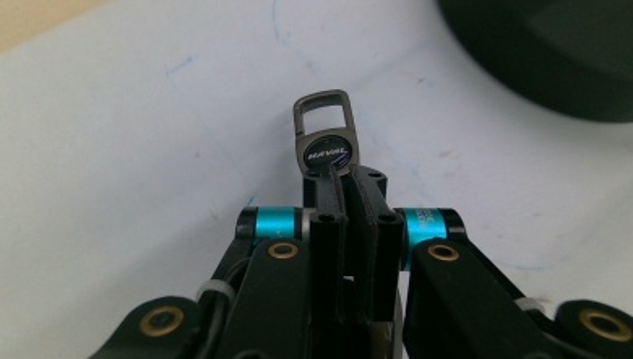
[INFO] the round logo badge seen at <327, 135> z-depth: 12 cm.
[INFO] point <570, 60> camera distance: 14 cm.
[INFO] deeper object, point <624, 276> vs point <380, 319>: Point <624, 276>.
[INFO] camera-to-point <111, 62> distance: 15 cm.
